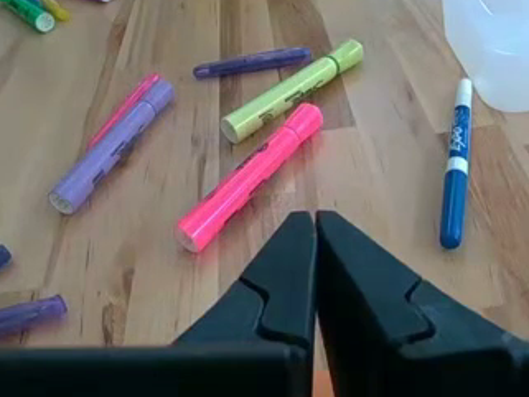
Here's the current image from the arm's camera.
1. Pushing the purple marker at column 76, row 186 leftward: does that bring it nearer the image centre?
No.
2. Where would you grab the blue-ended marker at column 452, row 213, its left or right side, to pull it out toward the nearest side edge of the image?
Right.
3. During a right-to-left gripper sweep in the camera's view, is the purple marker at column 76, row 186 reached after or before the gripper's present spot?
After.
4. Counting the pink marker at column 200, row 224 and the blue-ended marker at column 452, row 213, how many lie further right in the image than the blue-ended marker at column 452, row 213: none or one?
None.
